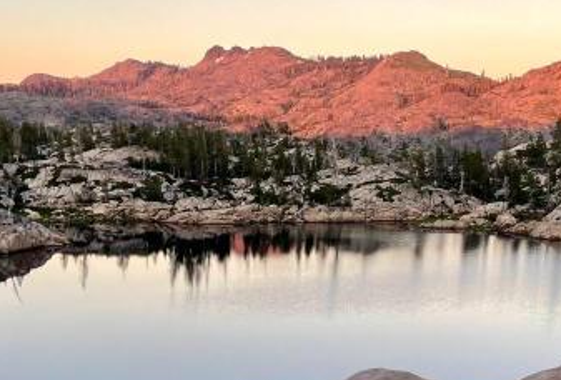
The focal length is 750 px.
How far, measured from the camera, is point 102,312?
78.2 m

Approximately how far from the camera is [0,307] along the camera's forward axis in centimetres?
8003

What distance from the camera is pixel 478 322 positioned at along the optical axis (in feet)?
243

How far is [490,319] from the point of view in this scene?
2976 inches

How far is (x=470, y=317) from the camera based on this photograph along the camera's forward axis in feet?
249

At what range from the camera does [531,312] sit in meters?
78.2

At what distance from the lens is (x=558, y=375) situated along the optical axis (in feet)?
97.9
